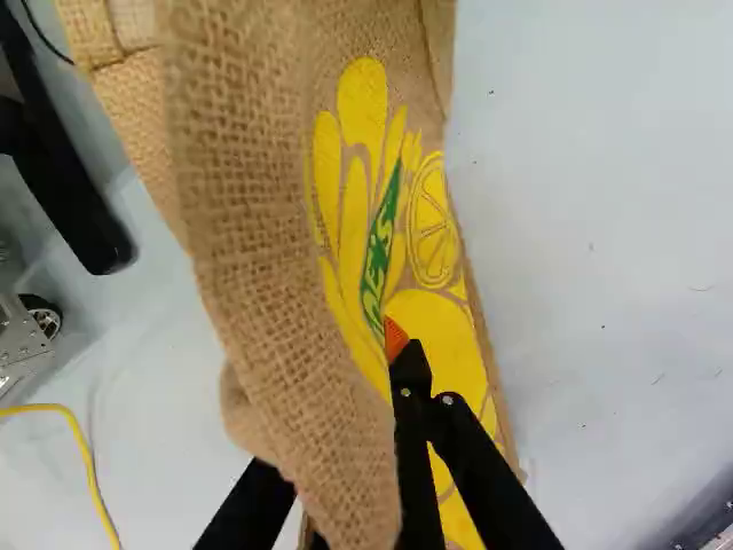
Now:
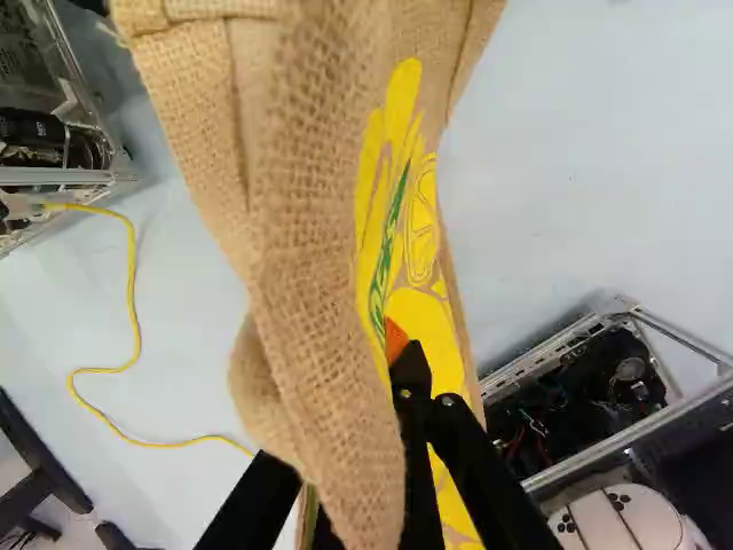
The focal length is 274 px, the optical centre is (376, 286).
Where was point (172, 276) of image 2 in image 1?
[133, 461]
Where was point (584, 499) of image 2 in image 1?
out of view
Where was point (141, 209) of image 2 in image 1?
[80, 376]
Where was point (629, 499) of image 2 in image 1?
out of view
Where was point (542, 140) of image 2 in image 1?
[665, 130]
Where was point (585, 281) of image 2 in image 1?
out of view
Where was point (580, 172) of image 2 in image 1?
out of view
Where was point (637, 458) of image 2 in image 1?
out of view
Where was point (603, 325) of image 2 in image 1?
out of view
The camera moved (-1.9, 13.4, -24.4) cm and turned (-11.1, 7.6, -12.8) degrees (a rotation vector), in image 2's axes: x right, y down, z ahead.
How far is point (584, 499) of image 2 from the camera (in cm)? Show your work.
Match in image 1: out of view, so can't triangulate
Depth ≈ 35.3 cm
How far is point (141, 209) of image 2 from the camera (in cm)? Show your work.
Match in image 1: (80, 376)
Lens distortion: too large to triangulate
Depth ≈ 64.0 cm
